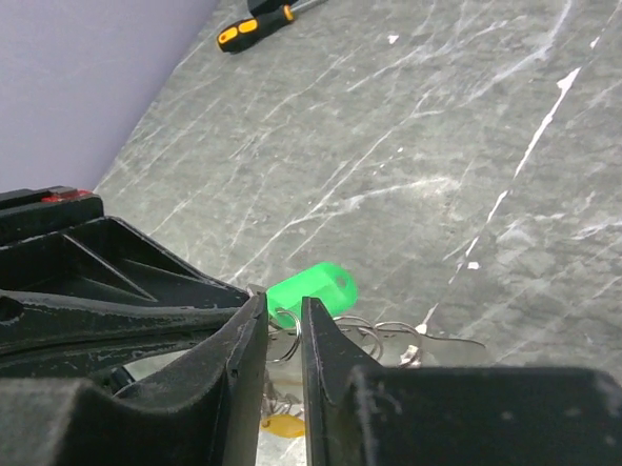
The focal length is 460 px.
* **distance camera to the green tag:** 18.7 centimetres
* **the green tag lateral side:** right
